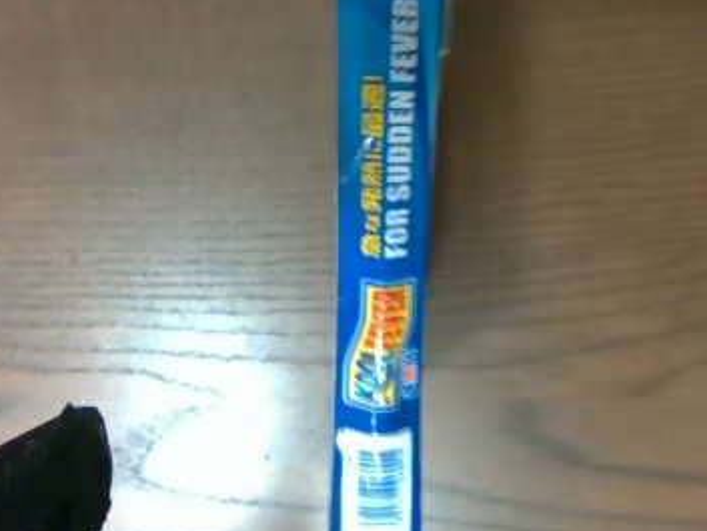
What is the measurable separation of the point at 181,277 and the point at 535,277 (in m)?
0.142

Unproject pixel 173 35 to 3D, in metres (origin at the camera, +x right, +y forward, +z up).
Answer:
(-0.066, 0.243, 0.085)

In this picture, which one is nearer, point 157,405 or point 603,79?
point 603,79

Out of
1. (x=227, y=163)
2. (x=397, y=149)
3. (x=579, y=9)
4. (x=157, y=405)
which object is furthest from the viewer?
(x=157, y=405)

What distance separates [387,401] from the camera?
6.35 inches

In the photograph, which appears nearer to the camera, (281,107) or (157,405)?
(281,107)

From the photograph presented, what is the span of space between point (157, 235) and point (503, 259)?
13.7 cm

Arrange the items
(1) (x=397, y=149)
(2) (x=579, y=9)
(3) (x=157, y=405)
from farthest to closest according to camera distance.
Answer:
(3) (x=157, y=405)
(2) (x=579, y=9)
(1) (x=397, y=149)

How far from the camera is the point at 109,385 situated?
0.284m

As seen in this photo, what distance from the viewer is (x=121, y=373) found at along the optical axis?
282mm

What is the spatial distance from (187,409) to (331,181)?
0.377 ft

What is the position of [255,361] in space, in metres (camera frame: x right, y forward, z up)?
(-0.039, 0.277, -0.039)

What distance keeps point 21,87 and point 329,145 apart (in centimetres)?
11.6

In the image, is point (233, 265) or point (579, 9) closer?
point (579, 9)

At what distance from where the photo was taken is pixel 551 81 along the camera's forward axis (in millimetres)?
236

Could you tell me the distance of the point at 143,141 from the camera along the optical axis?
255 mm

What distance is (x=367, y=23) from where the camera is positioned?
0.141 metres

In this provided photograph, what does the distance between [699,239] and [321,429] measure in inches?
6.93

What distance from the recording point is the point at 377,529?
17.4 centimetres

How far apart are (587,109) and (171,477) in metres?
0.232

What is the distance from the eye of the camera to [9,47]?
9.79 inches

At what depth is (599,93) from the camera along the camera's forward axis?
23.6 centimetres

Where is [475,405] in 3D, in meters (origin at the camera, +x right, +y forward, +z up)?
(0.052, 0.276, -0.059)
